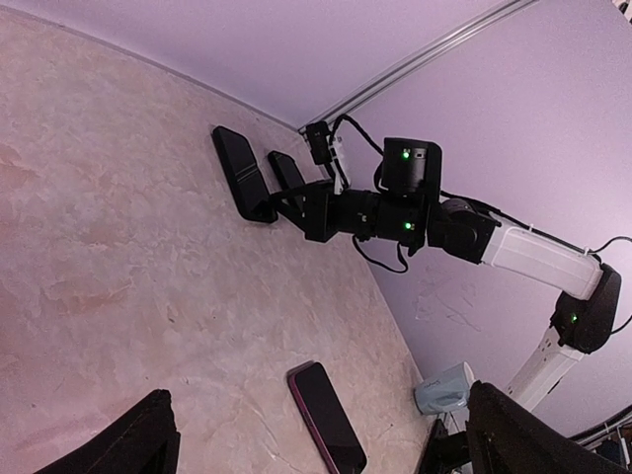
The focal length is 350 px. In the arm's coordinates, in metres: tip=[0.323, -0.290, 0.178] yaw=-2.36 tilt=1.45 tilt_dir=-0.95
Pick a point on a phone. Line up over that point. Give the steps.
Phone: at (251, 195)
Spot straight below the gripper: (102, 456)
Offset right in the image ≈ 0.054 m
Offset up in the image ≈ 0.355 m
Image right, in the arm's axes = (cos(yaw), sin(yaw)) = (cos(-2.36), sin(-2.36)) = (-0.710, -0.704)
Image up, in the arm's axes = (-sin(yaw), cos(yaw)) = (0.704, -0.710)
Move = offset right × image right + offset up × image up = 0.054 × (-0.710, -0.704) + 0.355 × (0.704, -0.710) = (0.212, -0.290) m
New position = tip + move = (0.323, -0.290) + (0.212, -0.290) = (0.535, -0.580) m
Length of the move = √(0.212² + (-0.290)²) = 0.359 m
Lined up before moving (within 0.02 m)? 0.359 ≥ 0.02, so no
